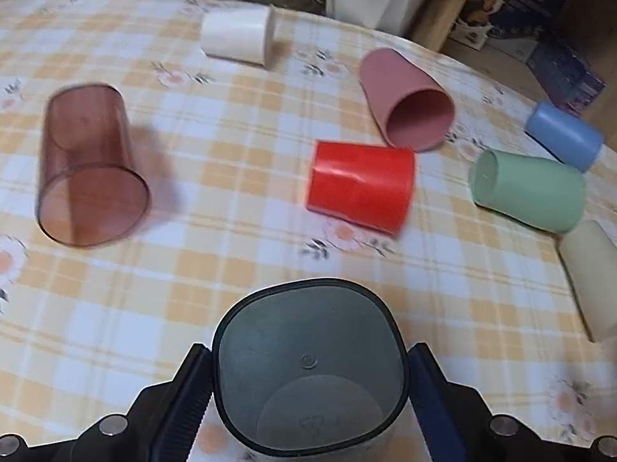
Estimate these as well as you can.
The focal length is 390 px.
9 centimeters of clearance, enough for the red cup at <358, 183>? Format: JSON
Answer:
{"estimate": true}
